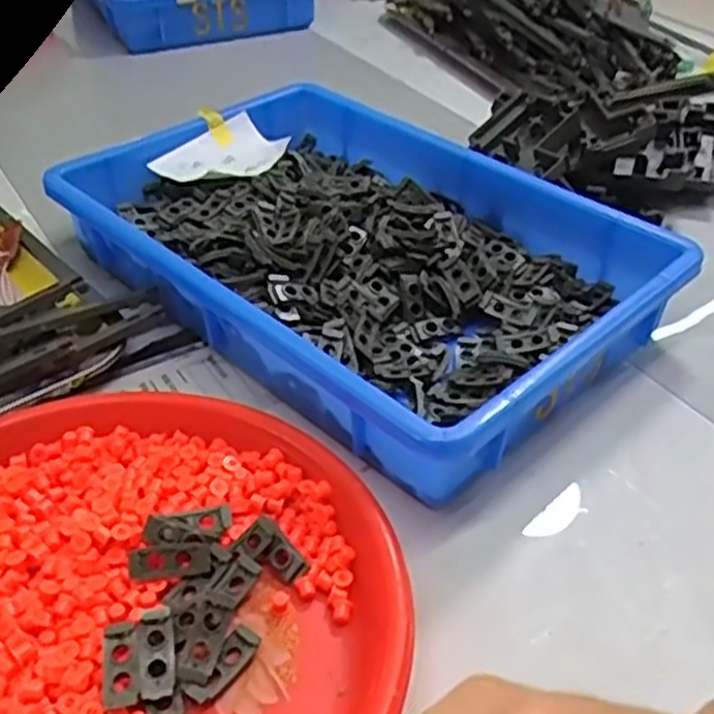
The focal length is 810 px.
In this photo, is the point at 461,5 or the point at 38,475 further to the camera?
the point at 461,5

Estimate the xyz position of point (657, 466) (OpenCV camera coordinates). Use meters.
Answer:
(0.161, 0.059, 0.429)

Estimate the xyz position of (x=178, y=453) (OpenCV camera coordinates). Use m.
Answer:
(-0.091, 0.049, 0.410)

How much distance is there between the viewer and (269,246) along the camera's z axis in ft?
1.710

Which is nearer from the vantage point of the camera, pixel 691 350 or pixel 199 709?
pixel 199 709

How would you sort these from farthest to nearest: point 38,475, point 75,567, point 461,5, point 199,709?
point 461,5, point 38,475, point 75,567, point 199,709

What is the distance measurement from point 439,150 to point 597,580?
0.346 metres

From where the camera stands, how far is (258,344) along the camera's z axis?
0.445m

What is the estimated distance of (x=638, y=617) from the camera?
0.362 meters

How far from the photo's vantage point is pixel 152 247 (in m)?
0.484

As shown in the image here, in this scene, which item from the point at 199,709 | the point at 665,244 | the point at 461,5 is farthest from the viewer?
the point at 461,5

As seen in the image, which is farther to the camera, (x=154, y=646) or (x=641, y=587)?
(x=641, y=587)

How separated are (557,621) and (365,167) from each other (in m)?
0.399

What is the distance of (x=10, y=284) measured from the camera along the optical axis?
555 mm

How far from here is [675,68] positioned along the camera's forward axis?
2.888 ft

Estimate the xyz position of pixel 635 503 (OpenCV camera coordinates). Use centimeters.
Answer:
(14.4, 7.6, 41.1)

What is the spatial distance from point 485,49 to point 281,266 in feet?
1.597

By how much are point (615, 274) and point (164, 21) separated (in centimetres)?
61.6

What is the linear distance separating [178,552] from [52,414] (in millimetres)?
109

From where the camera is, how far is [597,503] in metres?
0.411

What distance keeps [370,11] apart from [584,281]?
64.1 centimetres

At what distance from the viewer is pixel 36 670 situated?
0.324 meters

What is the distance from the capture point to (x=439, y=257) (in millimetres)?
545
